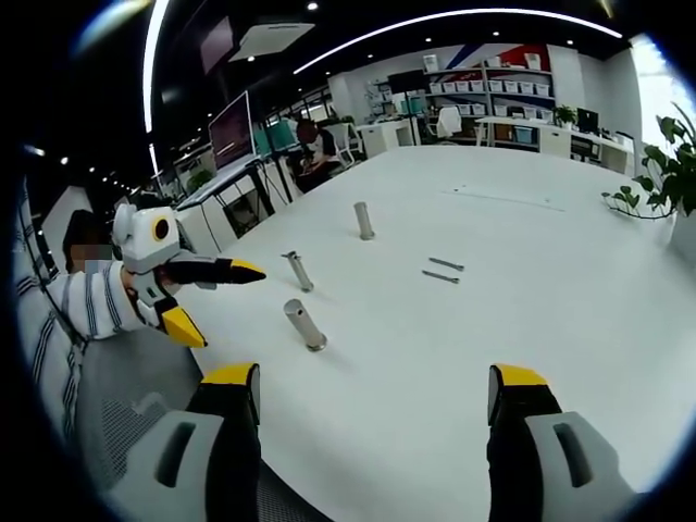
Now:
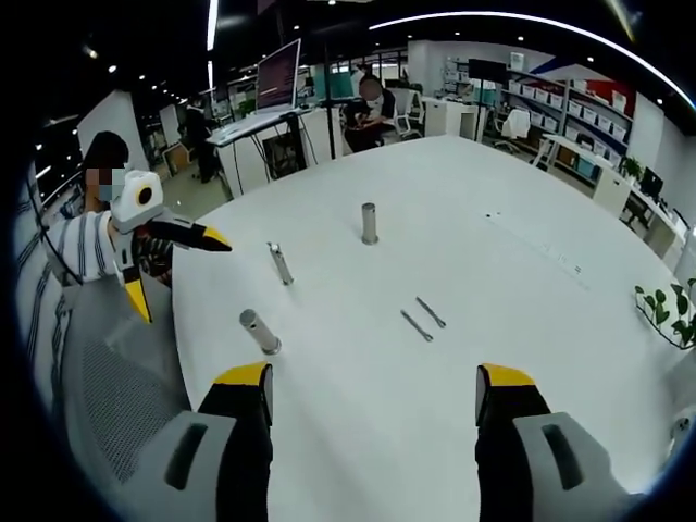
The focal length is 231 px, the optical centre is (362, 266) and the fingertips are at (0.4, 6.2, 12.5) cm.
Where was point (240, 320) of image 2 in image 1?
[285, 310]
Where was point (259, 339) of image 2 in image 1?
[304, 334]
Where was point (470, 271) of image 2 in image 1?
[462, 229]
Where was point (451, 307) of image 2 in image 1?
[462, 255]
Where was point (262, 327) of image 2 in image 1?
[307, 318]
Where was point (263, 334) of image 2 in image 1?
[309, 326]
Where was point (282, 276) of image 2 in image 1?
[301, 284]
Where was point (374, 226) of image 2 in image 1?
[369, 223]
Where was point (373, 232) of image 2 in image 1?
[369, 228]
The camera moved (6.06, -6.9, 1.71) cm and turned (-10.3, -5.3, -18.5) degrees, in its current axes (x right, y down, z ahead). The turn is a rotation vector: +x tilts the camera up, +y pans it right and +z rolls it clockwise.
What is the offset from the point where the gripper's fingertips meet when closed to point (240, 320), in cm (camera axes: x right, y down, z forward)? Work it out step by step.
In image 1: (285, 310)
Lens distortion: too large to triangulate
Depth ~ 19.6 cm
Right of the camera ~ -11.8 cm
Down from the camera ~ 5.2 cm
From the fingertips = (right, down, depth) - fingertips = (-11.8, 5.2, 19.6) - (0.4, 6.2, 12.5) = (-12.2, -1.0, 7.1) cm
Would closing now pinch that exact spot? no
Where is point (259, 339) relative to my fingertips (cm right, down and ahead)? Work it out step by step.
In image 1: (304, 334)
Lens distortion: too large to triangulate
Depth ~ 21.5 cm
Right of the camera ~ -10.8 cm
Down from the camera ~ 7.7 cm
From the fingertips = (right, down, depth) - fingertips = (-10.8, 7.7, 21.5) - (0.4, 6.2, 12.5) = (-11.2, 1.5, 9.0) cm
Would closing now pinch that exact spot? no
